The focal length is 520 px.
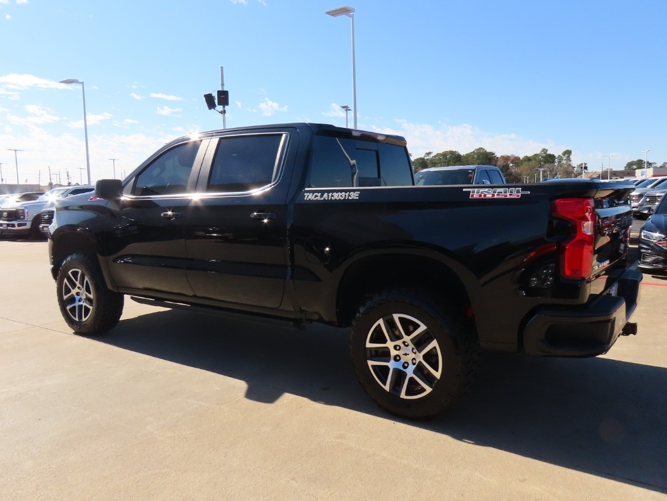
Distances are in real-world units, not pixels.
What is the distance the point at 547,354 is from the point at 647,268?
655cm

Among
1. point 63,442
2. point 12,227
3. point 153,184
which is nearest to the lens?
point 63,442

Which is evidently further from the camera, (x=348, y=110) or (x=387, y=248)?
(x=348, y=110)

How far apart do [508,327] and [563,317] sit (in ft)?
0.99

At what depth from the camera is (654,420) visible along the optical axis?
3.21 meters

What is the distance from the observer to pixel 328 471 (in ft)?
9.06

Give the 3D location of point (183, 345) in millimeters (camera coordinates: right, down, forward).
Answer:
(-1429, 907, 5048)

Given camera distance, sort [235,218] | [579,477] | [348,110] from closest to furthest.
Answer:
[579,477], [235,218], [348,110]

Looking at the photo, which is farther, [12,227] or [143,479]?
[12,227]

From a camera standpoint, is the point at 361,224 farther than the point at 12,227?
No

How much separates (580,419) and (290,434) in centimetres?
183

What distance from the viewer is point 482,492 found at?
8.33 ft

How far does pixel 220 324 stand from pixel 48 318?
2081mm

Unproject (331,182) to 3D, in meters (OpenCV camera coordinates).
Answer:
(-0.01, -0.52, 3.96)

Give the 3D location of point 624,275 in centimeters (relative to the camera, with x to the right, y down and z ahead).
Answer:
(202, 17, 353)

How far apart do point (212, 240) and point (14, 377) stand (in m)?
1.93

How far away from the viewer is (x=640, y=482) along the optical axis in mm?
2566

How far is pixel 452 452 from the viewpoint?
293 centimetres

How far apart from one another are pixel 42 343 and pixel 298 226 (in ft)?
10.4

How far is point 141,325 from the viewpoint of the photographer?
5864 mm

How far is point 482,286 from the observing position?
9.61ft

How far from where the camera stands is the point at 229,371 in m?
4.27

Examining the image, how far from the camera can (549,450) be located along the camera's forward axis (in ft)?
9.60
